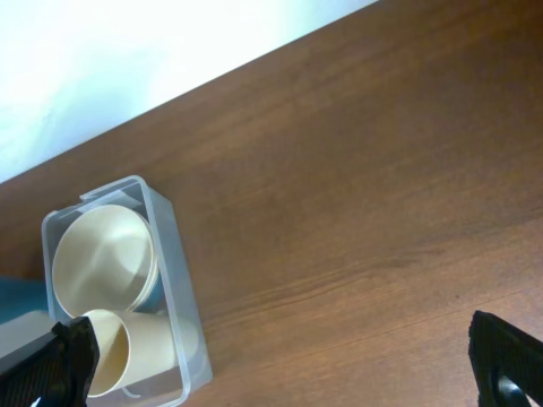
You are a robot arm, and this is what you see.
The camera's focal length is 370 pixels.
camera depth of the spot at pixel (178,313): 48.1 centimeters
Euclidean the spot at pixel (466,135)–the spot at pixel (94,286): 59.7 centimeters
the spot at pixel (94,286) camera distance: 56.7 centimeters
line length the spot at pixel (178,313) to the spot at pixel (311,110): 36.8 centimeters
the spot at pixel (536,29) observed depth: 52.7 centimeters
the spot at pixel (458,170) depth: 50.6 centimeters
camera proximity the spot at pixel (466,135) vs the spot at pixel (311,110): the spot at pixel (466,135)
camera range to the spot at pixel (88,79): 59.1 centimeters
